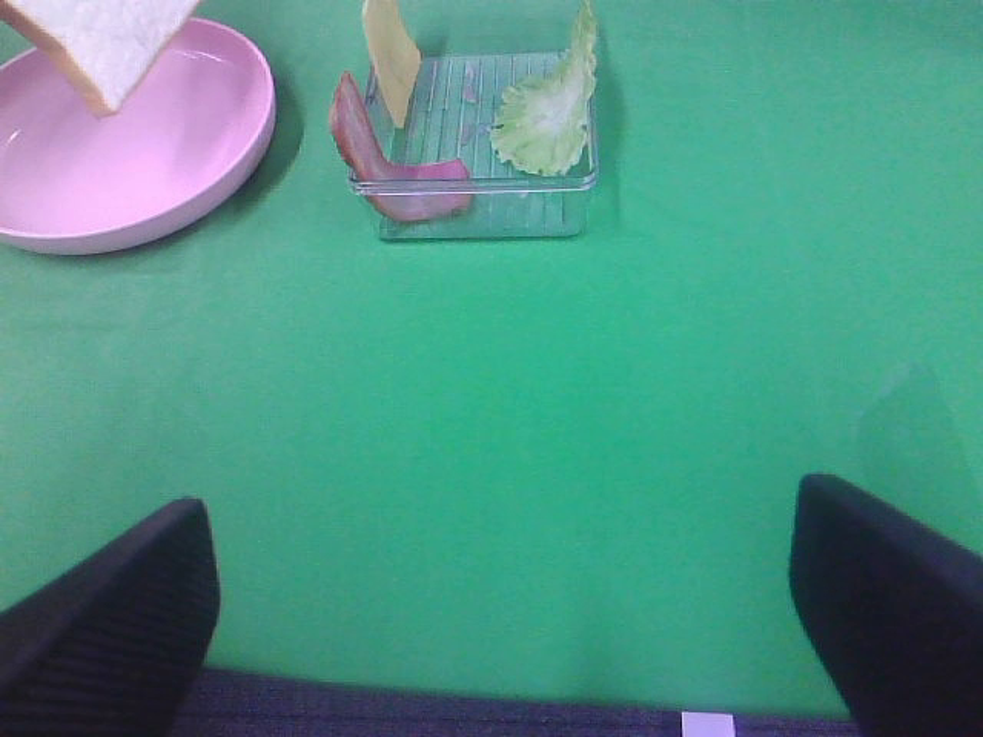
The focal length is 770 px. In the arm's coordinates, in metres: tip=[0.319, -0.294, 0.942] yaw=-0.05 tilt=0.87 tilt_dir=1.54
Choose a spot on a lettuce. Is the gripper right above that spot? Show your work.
Lettuce: at (541, 118)
Spot straight below the gripper: (491, 680)
Offset right in the image ≈ 0.036 m
Offset up in the image ≈ 0.329 m
Image right, in the arm's axes = (cos(yaw), sin(yaw)) = (cos(-0.05), sin(-0.05)) = (0.999, -0.050)
Image up, in the arm's axes = (-sin(yaw), cos(yaw)) = (0.050, 0.999)
Move = offset right · image right + offset up · image up = 0.036 · (0.999, -0.050) + 0.329 · (0.050, 0.999) = (0.052, 0.327) m
Goal = tip + move = (0.319, -0.294) + (0.052, 0.327) = (0.371, 0.033) m
Length of the move = √(0.052² + 0.327²) = 0.331 m
Lined up (within 0.02 m)? 0.331 ≥ 0.02, so no
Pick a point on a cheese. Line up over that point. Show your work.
Cheese: at (393, 52)
Spot straight below the gripper: (491, 680)
Offset right in the image ≈ -0.058 m
Offset up in the image ≈ 0.367 m
Image right, in the arm's axes = (cos(yaw), sin(yaw)) = (cos(-0.05), sin(-0.05)) = (0.999, -0.050)
Image up, in the arm's axes = (-sin(yaw), cos(yaw)) = (0.050, 0.999)
Move = offset right · image right + offset up · image up = -0.058 · (0.999, -0.050) + 0.367 · (0.050, 0.999) = (-0.040, 0.370) m
Goal = tip + move = (0.319, -0.294) + (-0.040, 0.370) = (0.279, 0.076) m
Length of the move = √((-0.040)² + 0.370²) = 0.372 m
Already lined up (within 0.02 m)? 0.372 ≥ 0.02, so no
